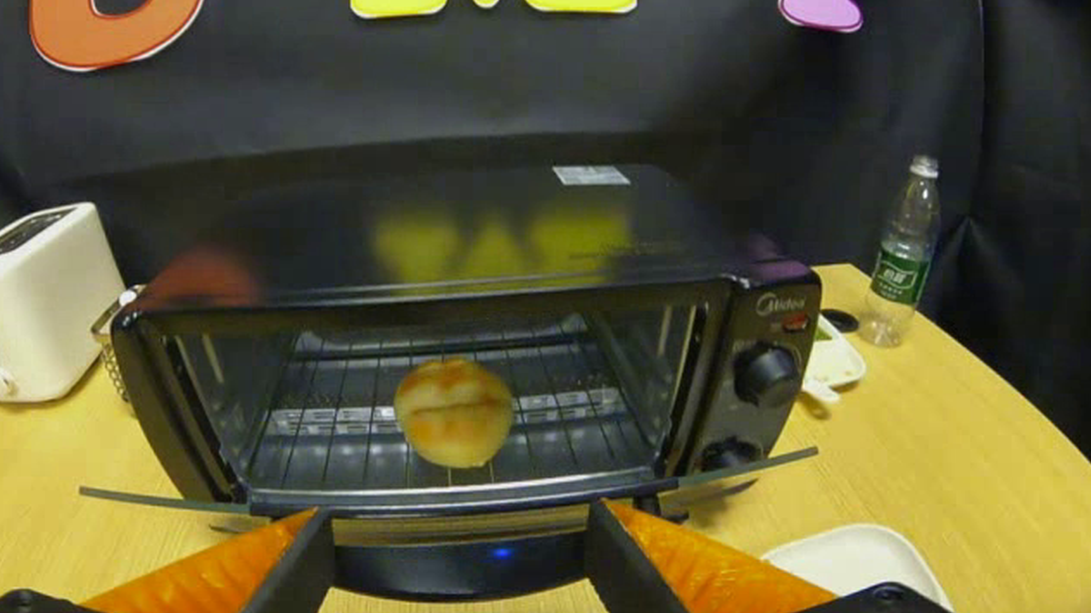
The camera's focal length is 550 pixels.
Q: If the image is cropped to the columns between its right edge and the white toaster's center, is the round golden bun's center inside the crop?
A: Yes
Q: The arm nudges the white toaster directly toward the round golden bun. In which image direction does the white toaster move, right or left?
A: Right
